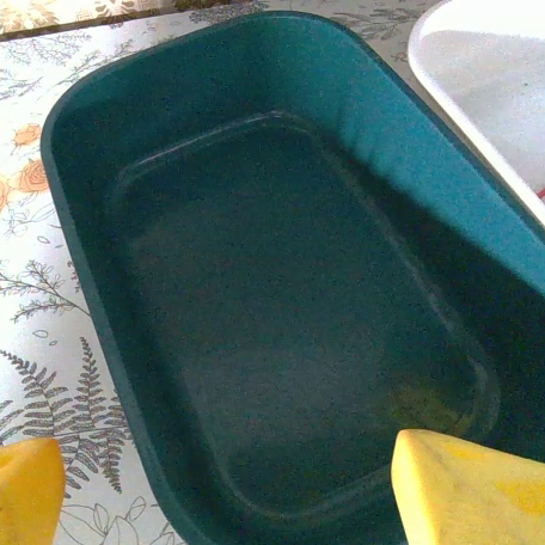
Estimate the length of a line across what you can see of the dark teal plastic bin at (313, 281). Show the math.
True size ≈ 16.4 cm
Opposite edges: (109, 365), (530, 216)
Apparent size = √((530 − 109)² + (365 − 216)²) = 447 px
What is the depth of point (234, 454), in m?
0.203
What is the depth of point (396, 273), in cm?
23.5
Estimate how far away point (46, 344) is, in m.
0.240
